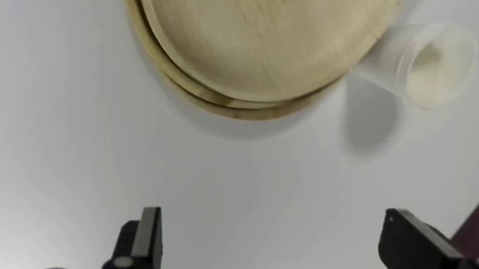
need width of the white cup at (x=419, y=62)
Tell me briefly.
Roughly 8.6 centimeters.
